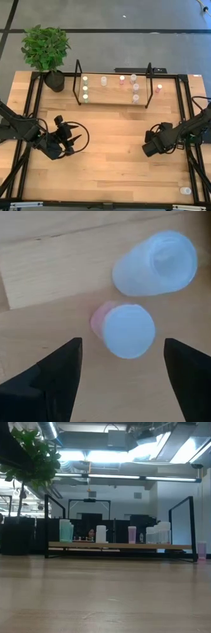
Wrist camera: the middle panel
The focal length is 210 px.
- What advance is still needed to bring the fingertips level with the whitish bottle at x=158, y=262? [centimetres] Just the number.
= 1.0
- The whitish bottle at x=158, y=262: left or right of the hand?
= right
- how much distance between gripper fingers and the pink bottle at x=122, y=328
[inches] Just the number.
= 0.6
